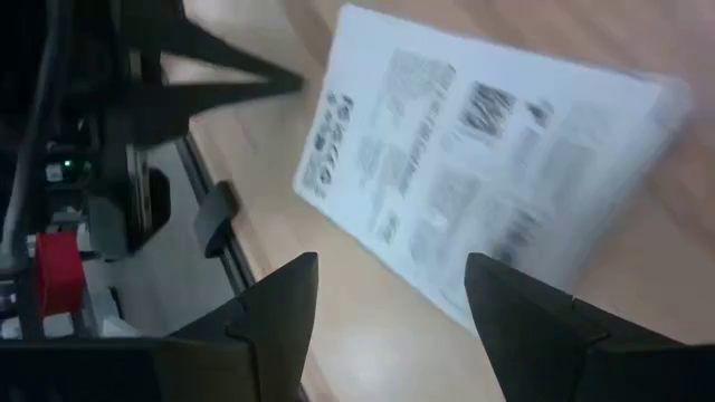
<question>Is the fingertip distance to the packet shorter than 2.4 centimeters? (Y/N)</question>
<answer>N.</answer>
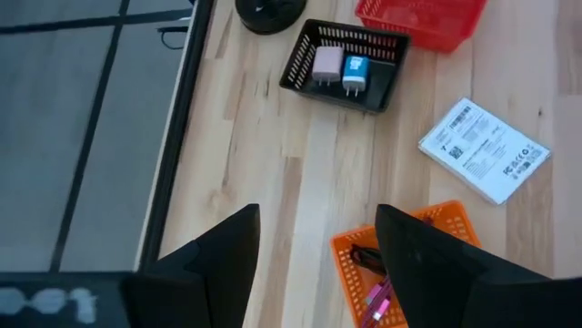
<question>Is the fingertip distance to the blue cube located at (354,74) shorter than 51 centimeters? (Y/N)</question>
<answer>Y.</answer>
